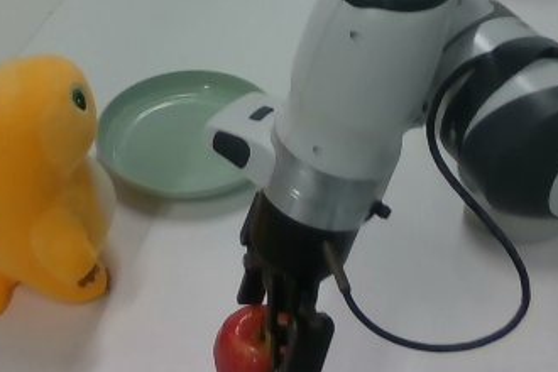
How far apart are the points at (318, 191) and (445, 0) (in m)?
0.15
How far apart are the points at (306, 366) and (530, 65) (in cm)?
26.7
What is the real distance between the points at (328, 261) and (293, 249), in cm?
2.8
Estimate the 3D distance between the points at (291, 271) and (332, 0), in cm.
20.6
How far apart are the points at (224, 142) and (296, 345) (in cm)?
14.7
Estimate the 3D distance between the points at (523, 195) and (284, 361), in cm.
21.0
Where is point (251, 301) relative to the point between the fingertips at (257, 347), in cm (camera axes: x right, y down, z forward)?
-0.3, -2.8, 3.4
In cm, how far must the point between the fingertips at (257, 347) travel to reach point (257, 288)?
4.8
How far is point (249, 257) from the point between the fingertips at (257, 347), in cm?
7.5
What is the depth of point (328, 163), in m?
0.65
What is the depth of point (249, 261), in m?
0.80
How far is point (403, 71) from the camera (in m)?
0.61
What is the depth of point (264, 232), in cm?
71.6
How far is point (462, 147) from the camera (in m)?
0.65
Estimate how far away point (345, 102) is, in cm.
62.6
